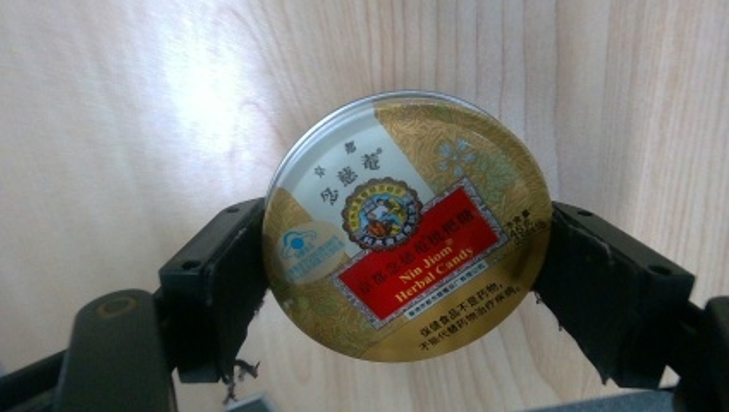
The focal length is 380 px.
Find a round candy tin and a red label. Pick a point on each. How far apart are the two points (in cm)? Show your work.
Round candy tin: at (408, 203), depth ≈ 8.2 cm
Red label: at (396, 273), depth ≈ 8.8 cm
Gap across the image ≈ 1.7 cm
Depth gap = 8.8 - 8.2 = 0.6 cm
Straight-line distance = √(gap across the image² + depth gap²) = √(1.7² + 0.6²) = 1.8 cm
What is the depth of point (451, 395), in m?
0.19
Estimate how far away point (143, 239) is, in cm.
14.5
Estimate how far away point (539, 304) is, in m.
0.17
